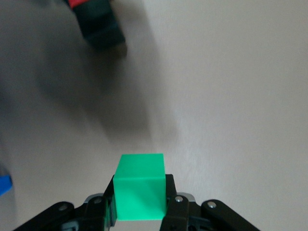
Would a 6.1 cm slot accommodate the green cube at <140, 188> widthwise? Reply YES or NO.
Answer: YES
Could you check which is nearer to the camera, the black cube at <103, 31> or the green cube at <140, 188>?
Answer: the green cube
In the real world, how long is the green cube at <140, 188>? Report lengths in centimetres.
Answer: 4.9 cm
